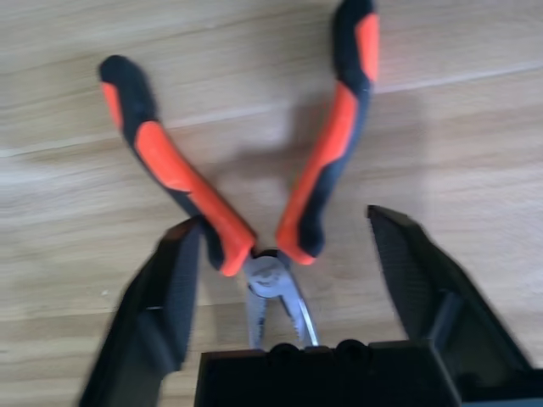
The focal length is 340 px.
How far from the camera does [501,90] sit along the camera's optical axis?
12.6 centimetres

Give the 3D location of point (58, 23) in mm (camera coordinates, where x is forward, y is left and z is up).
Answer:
(139, 88, 76)

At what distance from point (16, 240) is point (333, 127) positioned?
0.157 meters

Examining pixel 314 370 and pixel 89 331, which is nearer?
pixel 314 370

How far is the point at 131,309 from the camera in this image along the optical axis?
7.9cm

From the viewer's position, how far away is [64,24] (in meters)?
0.139

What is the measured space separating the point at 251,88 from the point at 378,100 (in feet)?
0.167

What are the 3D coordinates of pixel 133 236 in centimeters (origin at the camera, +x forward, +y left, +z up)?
(15.3, 6.1, -1.6)

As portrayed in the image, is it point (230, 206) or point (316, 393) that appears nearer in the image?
point (316, 393)

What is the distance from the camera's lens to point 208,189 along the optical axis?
0.446 feet

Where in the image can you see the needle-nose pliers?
(222, 222)

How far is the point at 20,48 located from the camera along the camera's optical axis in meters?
0.143

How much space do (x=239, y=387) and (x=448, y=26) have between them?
0.138 m

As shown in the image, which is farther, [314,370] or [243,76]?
[243,76]

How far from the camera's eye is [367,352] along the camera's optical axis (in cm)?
6.5

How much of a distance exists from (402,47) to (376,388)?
119mm

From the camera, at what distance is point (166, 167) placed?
131 millimetres

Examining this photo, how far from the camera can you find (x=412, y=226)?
101 mm
